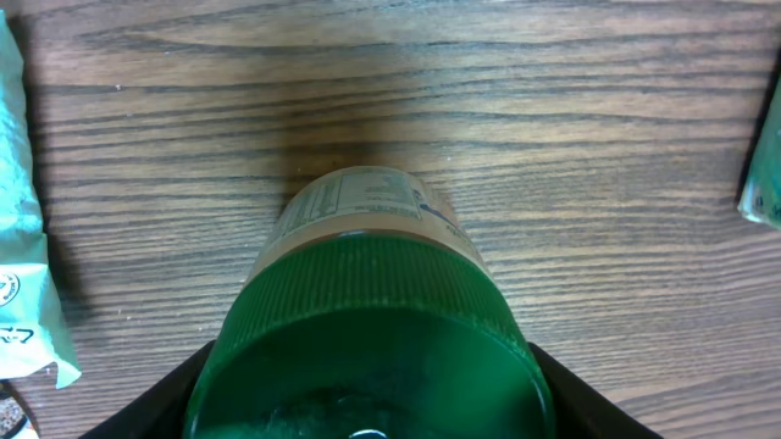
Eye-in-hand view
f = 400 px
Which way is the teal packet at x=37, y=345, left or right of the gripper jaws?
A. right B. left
B

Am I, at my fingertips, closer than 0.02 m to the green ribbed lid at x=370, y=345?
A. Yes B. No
B

